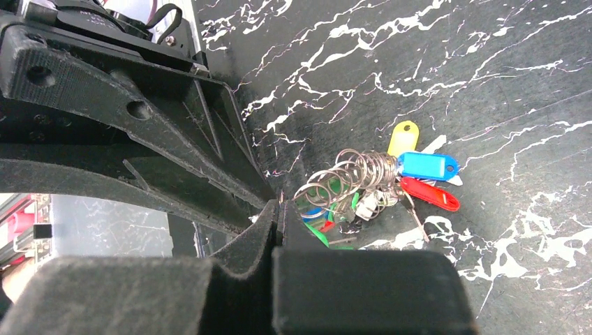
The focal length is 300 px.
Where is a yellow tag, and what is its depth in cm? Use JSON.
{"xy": [405, 132], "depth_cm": 25.9}
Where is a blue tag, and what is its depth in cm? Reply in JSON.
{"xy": [424, 165], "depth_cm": 23.1}
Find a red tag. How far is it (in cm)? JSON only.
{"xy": [418, 188], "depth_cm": 23.1}
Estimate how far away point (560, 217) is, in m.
0.207
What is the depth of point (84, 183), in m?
0.142
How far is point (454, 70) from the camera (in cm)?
25.5
